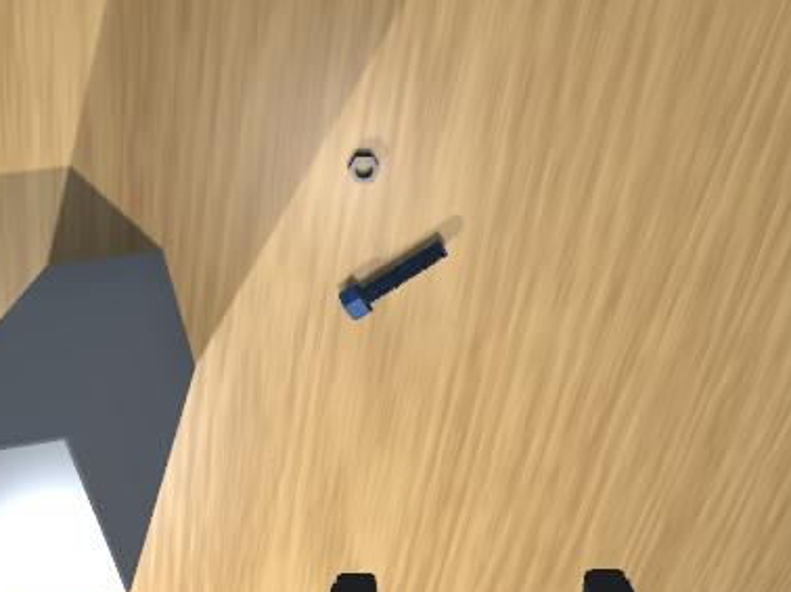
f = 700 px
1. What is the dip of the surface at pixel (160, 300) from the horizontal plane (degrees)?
90 degrees.
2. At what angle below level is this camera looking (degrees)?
63 degrees.
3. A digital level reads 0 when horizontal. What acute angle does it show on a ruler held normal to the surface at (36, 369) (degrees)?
0 degrees.
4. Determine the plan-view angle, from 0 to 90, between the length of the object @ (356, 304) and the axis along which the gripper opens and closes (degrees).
30 degrees.
